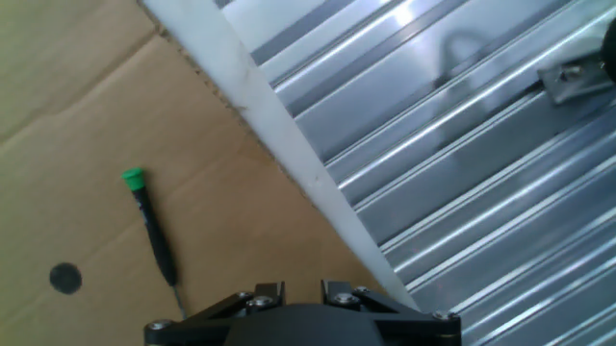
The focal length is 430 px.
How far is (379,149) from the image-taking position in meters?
0.295

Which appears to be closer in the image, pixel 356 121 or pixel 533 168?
pixel 356 121

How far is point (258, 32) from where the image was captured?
26.6cm

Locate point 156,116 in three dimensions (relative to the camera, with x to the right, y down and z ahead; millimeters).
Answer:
(-94, -32, 265)

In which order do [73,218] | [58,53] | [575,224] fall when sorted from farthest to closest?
[575,224], [73,218], [58,53]

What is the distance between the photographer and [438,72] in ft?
0.934

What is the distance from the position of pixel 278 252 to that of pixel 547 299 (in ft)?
0.704

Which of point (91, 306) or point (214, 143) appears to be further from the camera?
point (91, 306)

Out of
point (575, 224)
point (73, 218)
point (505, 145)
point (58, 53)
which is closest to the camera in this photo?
point (58, 53)

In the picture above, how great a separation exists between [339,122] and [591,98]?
0.175m

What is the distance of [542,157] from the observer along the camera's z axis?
30.8 cm

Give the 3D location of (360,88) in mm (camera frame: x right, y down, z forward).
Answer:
(32, -52, 282)

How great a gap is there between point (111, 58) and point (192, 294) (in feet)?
0.527

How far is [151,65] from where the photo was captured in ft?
0.844

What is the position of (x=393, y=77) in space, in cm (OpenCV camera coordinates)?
(5.3, -6.0, 28.3)

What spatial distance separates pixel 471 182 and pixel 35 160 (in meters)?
0.284

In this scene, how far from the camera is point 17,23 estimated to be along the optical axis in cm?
24.3

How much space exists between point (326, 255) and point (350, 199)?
0.042m

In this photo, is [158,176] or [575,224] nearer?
[158,176]

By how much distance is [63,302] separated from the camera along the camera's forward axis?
0.291 metres

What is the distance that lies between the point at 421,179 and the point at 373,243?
0.056 meters

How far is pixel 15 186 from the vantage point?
268 millimetres

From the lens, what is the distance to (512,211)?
1.040 ft
